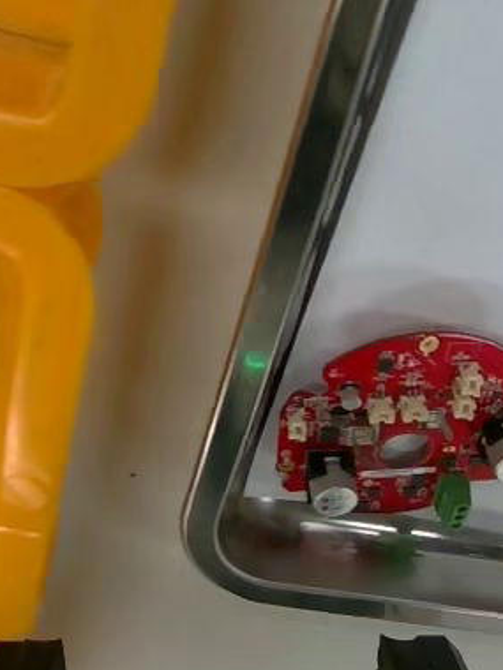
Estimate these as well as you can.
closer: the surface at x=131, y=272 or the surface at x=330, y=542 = The surface at x=131, y=272
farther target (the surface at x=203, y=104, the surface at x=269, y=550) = The surface at x=269, y=550
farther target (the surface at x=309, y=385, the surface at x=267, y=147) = The surface at x=309, y=385
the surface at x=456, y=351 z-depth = 0.22 metres
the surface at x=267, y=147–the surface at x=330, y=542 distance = 0.15 metres
